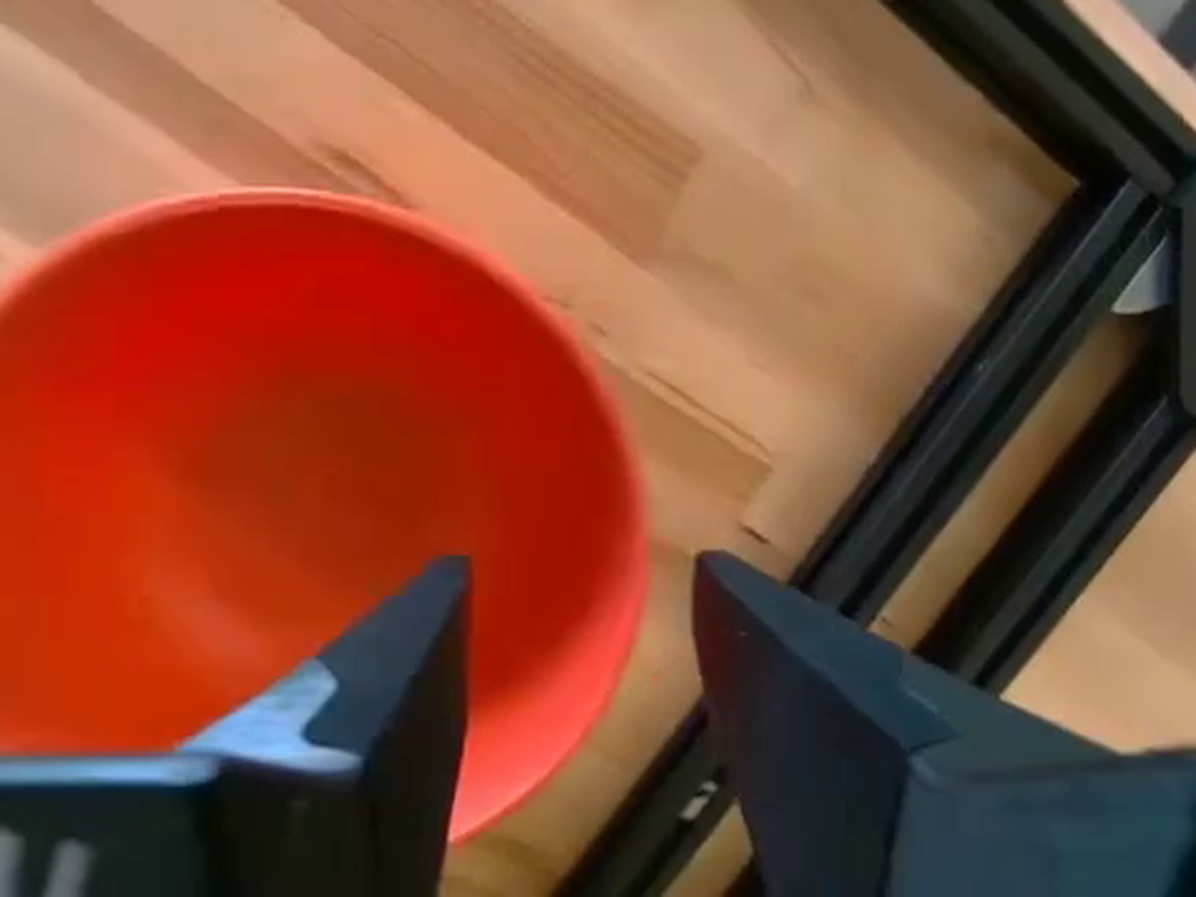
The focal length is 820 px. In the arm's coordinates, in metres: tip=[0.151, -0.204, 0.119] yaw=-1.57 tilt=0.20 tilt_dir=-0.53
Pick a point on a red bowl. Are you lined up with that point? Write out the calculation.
Red bowl: at (267, 403)
Going straight down, the gripper lands at: (512, 442)
Gap right in the image ≈ -0.065 m
Gap up in the image ≈ 0.009 m
Image right, in the arm's axes = (cos(yaw), sin(yaw)) = (cos(-1.57), sin(-1.57)) = (0.001, -1.000)
Image up, in the arm's axes = (-sin(yaw), cos(yaw)) = (1.000, 0.001)
Move = gap right × image right + gap up × image up = -0.065 × (0.001, -1.000) + 0.009 × (1.000, 0.001) = (0.009, 0.065) m
Goal = tip + move = (0.151, -0.204) + (0.009, 0.065) = (0.160, -0.139) m
Distance to move = √(0.009² + 0.065²) = 0.066 m
Lined up (within 0.02 m)? 0.066 ≥ 0.02, so no
